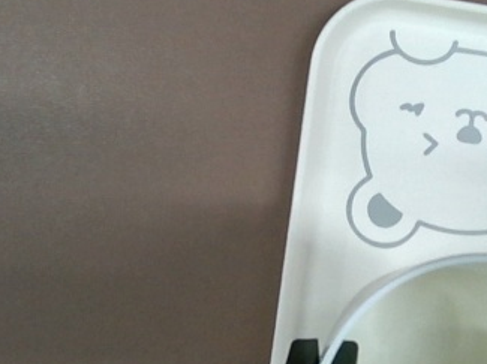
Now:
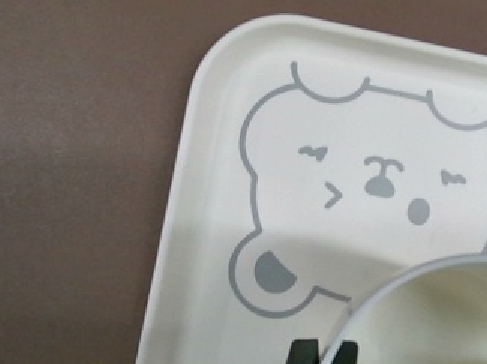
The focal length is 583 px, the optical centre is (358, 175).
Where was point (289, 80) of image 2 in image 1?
[389, 46]
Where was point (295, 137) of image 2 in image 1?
[397, 95]
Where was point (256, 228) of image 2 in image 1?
[368, 174]
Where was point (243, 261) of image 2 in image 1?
[358, 202]
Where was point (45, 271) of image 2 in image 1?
[196, 218]
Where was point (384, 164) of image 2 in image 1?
[472, 115]
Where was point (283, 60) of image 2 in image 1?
[384, 29]
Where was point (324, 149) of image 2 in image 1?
[421, 104]
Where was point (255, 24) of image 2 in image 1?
[362, 1]
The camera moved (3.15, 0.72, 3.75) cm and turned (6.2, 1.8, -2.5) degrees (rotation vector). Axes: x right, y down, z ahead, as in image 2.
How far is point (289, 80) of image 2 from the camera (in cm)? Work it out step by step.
Match in image 1: (389, 46)
Lens distortion: small
Without the rotation = (389, 46) rotated by (-6.2, -1.8, 2.5) degrees = (374, 112)
Shift in x = 374 - 289 = 85 px
Pixels from centre = 374 - 358 = 16 px
Depth = (focal length × move right - pixels from centre × move ahead) / shift = (583 × 3.15 - 16 × 3.75) / 85 = (1836.45 - 60) / 85 = 1776.45 / 85 = 20.9 cm
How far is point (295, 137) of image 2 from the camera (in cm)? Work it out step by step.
Match in image 1: (397, 95)
Lens distortion: small
Without the rotation = (397, 95) rotated by (-6.2, -1.8, 2.5) degrees = (380, 160)
Shift in x = 380 - 295 = 85 px
Pixels from centre = 380 - 358 = 22 px
Depth = (focal length × move right - pixels from centre × move ahead) / shift = (583 × 3.15 - 22 × 3.75) / 85 = (1836.45 - 82.5) / 85 = 1753.95 / 85 = 20.6 cm
